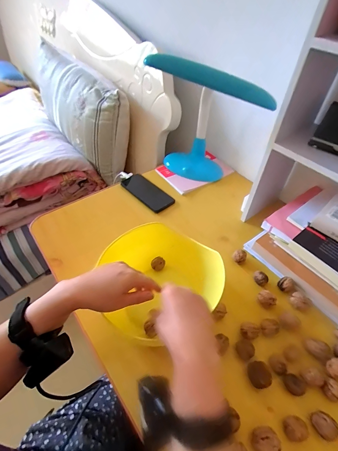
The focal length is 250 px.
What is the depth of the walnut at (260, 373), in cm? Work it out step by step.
Edge pixels: (259, 360), (259, 389)
Actual size ≈ 4.5 cm
Size in the image = 389 - 360 = 29 px
Distance = focal length × actual size / size in the image = 250 × 4.5 / 29 = 38.8 cm
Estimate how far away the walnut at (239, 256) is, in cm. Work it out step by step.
Edge pixels: (239, 249), (239, 265)
Actual size ≈ 3.4 cm
Size in the image = 265 - 249 = 16 px
Distance = focal length × actual size / size in the image = 250 × 3.4 / 16 = 53.1 cm
